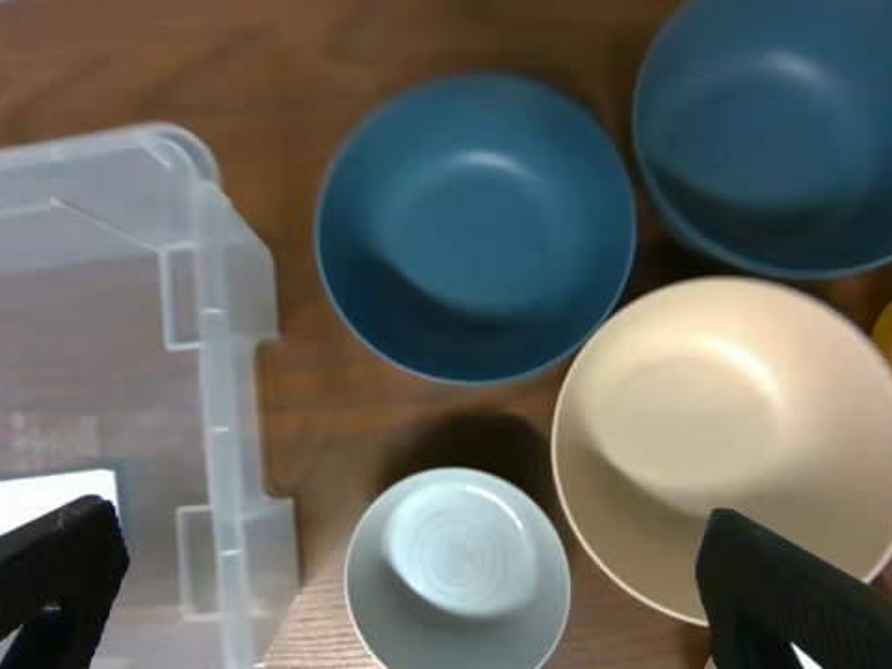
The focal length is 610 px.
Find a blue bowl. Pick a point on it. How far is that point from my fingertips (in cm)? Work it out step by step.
Where the fingertips would meet: at (400, 553), depth ≈ 9.5 cm
Blue bowl: at (478, 231), depth ≈ 38.2 cm
Forward = object depth - fingertip depth = 38.2 - 9.5 = 28.7 cm
Right of the fingertips ≈ 4.9 cm
Down from the fingertips ≈ -9.8 cm
Straight-line distance = √(forward² + right² + down²) = √(28.7² + 4.9² + (-9.8)²) = 30.7 cm
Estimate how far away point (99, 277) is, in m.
0.409
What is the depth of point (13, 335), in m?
0.414
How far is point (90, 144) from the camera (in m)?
0.275
